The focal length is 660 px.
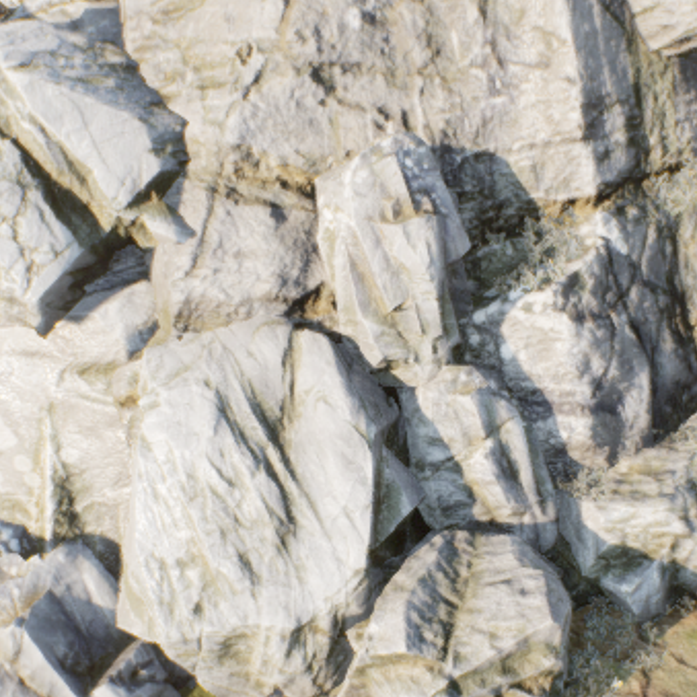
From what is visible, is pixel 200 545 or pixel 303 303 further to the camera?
pixel 303 303

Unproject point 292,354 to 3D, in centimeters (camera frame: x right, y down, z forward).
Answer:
(-103, 21, 1260)

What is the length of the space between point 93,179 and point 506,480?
9533 mm

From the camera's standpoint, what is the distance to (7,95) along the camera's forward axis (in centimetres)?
1320

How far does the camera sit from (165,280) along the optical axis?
43.2ft

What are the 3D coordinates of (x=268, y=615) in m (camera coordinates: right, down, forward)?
(-1.34, 4.50, 10.49)

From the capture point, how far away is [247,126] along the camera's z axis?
43.9ft

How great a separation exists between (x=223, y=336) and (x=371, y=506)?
14.7ft

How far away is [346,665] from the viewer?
36.2 feet

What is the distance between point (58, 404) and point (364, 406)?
606cm

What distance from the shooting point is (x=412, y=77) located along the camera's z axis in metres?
13.7

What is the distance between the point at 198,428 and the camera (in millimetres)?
11785

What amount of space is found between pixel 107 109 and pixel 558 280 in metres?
8.95

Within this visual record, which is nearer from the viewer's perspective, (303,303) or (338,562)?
(338,562)

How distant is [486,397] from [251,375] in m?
4.37

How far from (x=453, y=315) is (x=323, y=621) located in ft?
19.4

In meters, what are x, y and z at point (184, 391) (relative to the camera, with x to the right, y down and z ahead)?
(-3.00, 0.89, 12.23)

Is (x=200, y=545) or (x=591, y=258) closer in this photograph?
(x=200, y=545)

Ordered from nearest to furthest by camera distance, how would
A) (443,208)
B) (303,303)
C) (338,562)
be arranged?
(338,562), (443,208), (303,303)

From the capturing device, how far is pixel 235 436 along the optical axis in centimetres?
1161

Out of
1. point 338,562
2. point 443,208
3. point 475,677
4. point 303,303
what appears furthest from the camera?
point 303,303

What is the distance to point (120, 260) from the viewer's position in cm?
1369

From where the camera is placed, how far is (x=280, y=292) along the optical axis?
12935 millimetres
